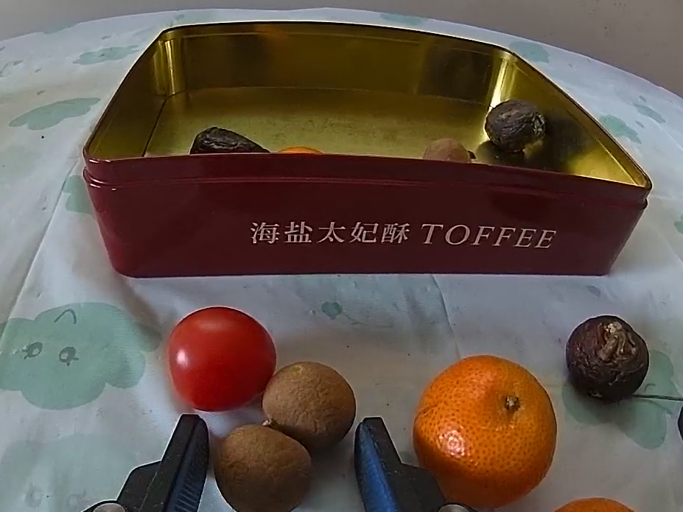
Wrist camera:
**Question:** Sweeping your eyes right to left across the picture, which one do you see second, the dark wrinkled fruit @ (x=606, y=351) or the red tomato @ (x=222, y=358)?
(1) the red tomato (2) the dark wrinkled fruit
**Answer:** 1

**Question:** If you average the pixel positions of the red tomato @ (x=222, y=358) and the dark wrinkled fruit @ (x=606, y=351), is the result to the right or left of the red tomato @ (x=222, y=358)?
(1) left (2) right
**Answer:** 2

